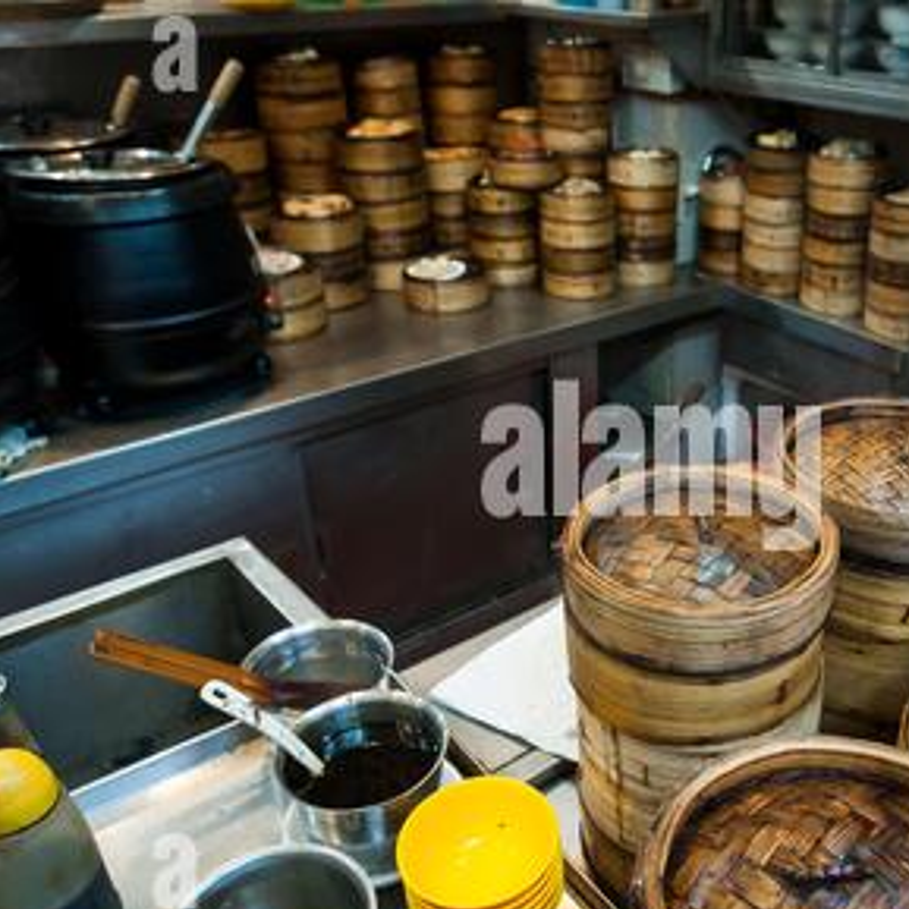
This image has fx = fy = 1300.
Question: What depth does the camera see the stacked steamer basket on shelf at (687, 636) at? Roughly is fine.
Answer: Approximately 3 feet.

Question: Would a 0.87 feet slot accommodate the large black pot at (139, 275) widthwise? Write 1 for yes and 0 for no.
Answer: 0

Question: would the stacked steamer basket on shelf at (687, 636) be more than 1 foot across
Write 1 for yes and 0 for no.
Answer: 0

